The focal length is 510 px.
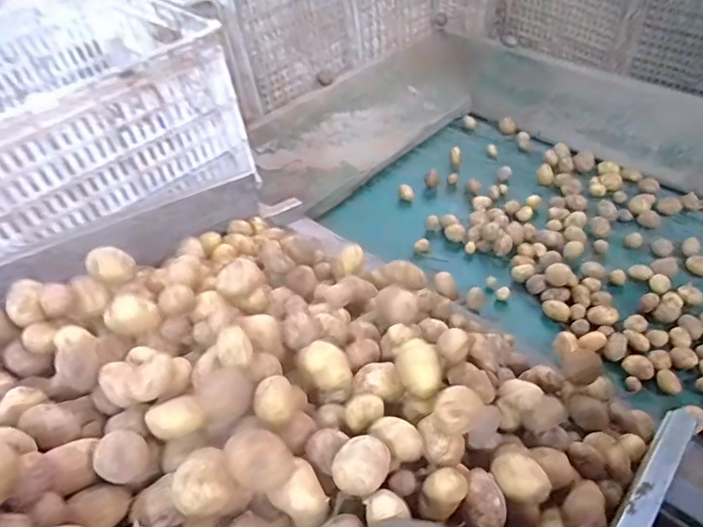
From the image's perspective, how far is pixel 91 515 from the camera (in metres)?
0.42

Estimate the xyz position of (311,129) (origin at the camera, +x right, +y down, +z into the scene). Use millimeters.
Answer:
(-90, -337, 1359)

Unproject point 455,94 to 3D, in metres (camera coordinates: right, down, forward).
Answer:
(0.310, -0.480, 1.478)

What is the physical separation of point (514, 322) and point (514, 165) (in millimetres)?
475

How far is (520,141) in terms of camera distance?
4.483 ft

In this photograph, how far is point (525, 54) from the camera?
148.5 cm

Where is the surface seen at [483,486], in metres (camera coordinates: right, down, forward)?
(0.121, 0.202, 0.428)

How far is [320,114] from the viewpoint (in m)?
1.35

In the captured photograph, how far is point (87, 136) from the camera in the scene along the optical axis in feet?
2.45

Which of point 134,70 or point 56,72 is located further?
point 56,72

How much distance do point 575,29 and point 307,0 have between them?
69.7 centimetres

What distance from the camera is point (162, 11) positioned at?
894 millimetres

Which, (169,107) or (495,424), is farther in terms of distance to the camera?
(169,107)

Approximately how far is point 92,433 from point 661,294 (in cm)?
98.7

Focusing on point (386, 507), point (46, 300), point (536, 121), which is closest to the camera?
point (386, 507)

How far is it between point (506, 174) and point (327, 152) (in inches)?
18.43

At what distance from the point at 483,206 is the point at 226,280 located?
0.78 m

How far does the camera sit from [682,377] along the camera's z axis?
2.808 feet

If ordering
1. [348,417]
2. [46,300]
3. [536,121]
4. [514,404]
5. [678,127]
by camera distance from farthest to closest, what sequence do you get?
[536,121], [678,127], [46,300], [514,404], [348,417]

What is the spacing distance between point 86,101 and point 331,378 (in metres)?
0.50

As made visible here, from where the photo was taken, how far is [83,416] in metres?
0.52

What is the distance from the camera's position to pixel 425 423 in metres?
0.46

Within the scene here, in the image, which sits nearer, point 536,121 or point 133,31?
point 133,31
